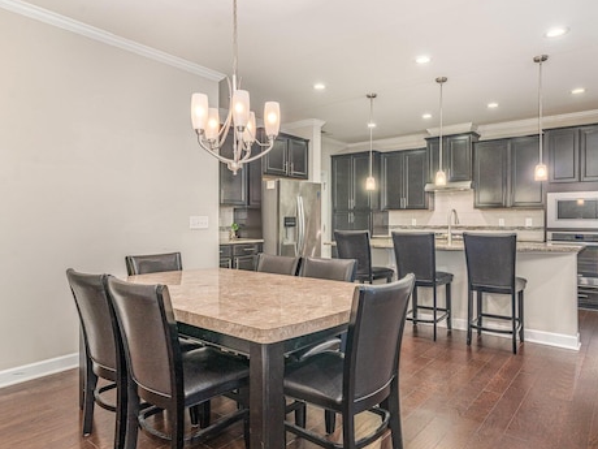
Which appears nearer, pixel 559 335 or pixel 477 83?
pixel 559 335

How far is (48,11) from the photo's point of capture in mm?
3113

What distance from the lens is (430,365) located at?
10.4 ft

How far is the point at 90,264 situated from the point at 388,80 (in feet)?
11.1

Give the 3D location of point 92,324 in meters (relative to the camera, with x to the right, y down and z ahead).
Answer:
(-1.01, 0.49, 2.12)

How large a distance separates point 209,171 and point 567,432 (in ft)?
11.9

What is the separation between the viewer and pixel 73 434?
2332mm

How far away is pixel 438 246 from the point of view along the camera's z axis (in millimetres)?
3938

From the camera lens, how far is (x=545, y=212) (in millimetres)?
5295

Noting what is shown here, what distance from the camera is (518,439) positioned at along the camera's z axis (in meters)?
2.08

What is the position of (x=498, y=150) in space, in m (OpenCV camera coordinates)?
(2.94, -1.09, 5.75)

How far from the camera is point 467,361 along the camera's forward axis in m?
3.24

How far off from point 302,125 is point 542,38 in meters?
3.62

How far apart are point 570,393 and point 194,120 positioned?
9.77 ft

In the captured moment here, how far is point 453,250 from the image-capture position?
3941 mm

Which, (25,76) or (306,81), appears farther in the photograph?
(306,81)

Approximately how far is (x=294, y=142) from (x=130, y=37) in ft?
9.08

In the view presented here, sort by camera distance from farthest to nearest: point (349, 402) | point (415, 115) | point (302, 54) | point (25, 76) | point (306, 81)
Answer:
point (415, 115), point (306, 81), point (302, 54), point (25, 76), point (349, 402)

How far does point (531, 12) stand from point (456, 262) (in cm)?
230

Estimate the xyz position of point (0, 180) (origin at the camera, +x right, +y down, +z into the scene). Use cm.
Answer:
(-204, -31, 299)

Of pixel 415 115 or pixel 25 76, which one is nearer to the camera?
pixel 25 76

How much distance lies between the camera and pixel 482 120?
232 inches

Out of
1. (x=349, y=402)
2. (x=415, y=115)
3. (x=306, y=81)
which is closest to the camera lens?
(x=349, y=402)
